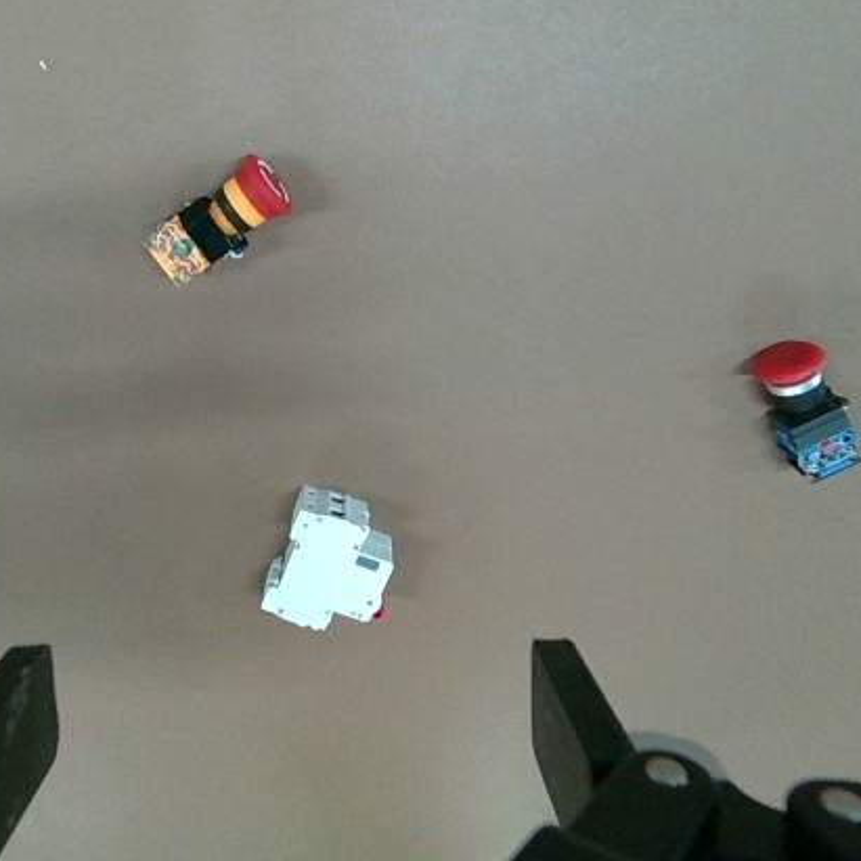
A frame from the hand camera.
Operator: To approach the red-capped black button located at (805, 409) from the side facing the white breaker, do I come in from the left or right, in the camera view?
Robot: left
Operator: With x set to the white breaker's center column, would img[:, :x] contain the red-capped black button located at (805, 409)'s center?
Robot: no
